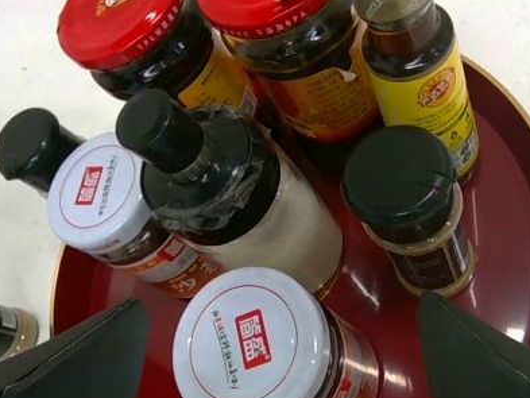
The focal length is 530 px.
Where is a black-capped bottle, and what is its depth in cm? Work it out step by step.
Position in the image: (220, 186)
Edge pixels: (192, 244), (267, 137)
Apparent size = √((267 - 192)² + (244 - 137)²) = 131 px
True size ≈ 5.4 cm
Distance from the camera = focal length · true size / apparent size = 530 · 5.4 / 131 = 21.8 cm
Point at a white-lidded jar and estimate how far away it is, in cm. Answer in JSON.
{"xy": [267, 363], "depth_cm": 19.1}
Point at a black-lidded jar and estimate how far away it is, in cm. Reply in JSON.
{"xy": [399, 186], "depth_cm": 18.6}
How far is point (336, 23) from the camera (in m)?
0.214
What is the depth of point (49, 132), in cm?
26.9
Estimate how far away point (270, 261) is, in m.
0.250
